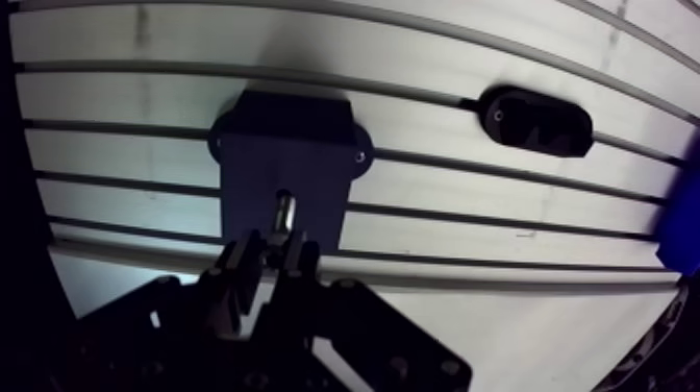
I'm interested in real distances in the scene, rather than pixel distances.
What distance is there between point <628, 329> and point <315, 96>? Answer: Close to 0.547 meters.
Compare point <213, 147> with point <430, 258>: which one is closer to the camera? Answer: point <213, 147>
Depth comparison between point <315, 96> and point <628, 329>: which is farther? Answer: The more distant is point <628, 329>.
